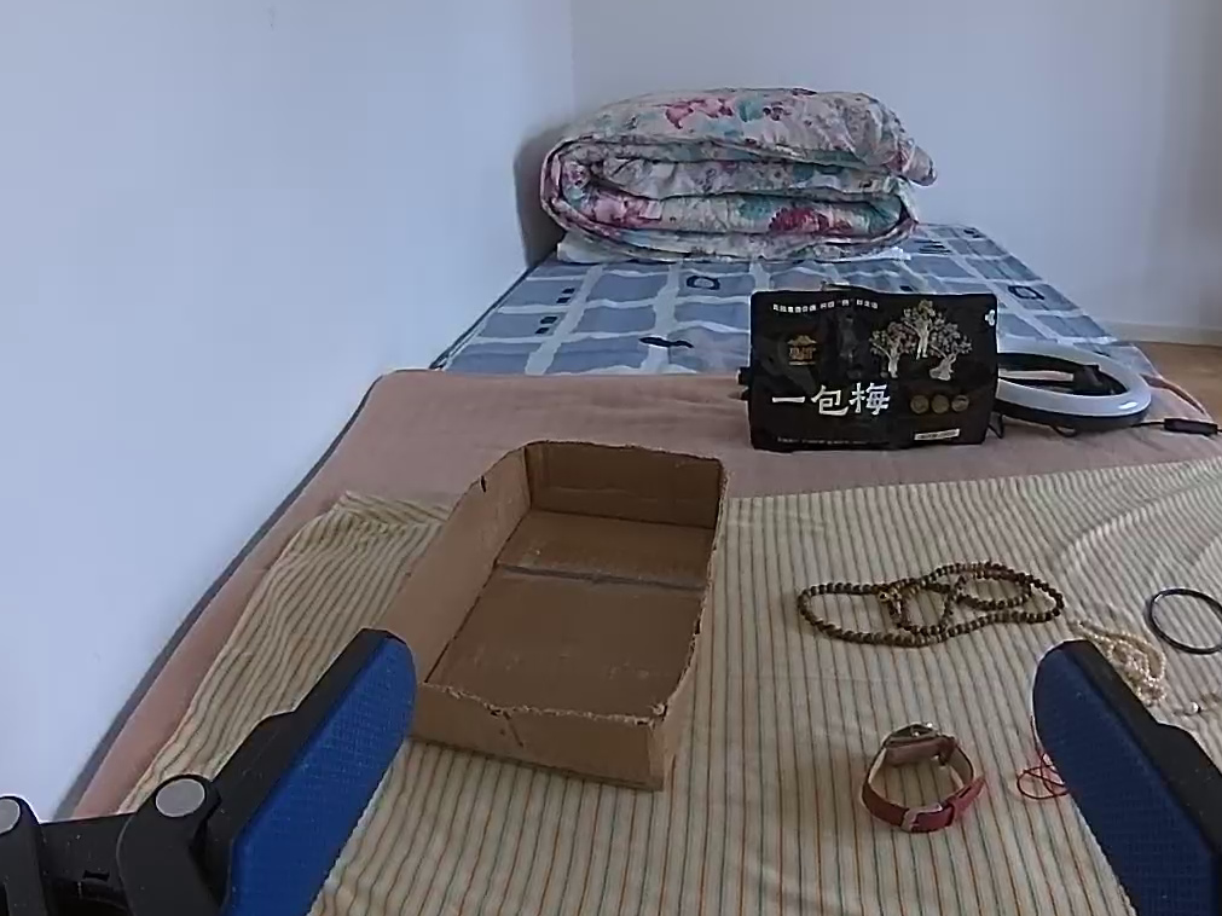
With the red-strapped watch at 913,743 as the goal, is the required motion of the cardboard box at 550,613 to the left or to the right in the image?

right

Determine if the black printed bag at 846,367 sits right or left of the cardboard box at 550,613 in the picture.

right

if the fingers only open to 0.1m, is the cardboard box at 550,613 too wide for them? Reply YES or NO.

YES

